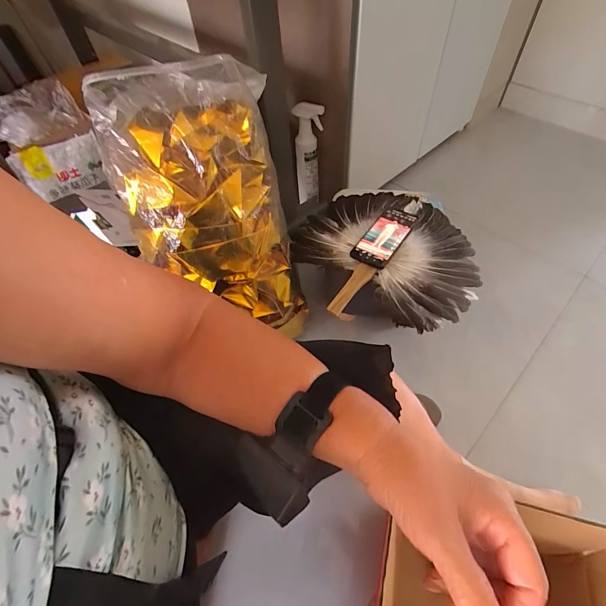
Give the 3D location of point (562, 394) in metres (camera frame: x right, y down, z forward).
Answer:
(0.547, 0.192, 0.713)

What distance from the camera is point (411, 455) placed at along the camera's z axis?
9.00 inches

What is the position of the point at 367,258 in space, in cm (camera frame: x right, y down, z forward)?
(12.4, -8.5, 65.4)

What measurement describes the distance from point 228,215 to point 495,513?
0.515m

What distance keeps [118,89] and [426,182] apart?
1028 mm

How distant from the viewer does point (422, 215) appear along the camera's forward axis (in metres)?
0.709

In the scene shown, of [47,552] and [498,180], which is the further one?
[498,180]

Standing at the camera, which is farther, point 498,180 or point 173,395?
point 498,180

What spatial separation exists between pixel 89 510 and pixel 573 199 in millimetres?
1670

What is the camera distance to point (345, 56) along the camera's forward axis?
0.735m

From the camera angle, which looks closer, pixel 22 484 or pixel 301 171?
pixel 22 484

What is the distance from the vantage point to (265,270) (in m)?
0.706

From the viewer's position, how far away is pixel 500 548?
20.2cm

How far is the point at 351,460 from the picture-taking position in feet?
0.828

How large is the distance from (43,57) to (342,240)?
1412mm

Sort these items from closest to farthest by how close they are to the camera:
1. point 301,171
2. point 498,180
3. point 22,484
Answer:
point 22,484 < point 301,171 < point 498,180

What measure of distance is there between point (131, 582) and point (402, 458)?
0.655ft

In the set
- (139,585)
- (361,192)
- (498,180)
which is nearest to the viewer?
(139,585)

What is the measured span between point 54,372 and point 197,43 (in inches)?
42.84

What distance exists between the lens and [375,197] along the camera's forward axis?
77.7 cm

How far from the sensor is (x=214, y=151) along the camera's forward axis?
531 mm

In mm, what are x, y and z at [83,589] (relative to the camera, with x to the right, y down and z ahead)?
(-137, 179, 219)

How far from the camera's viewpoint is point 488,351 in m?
0.764
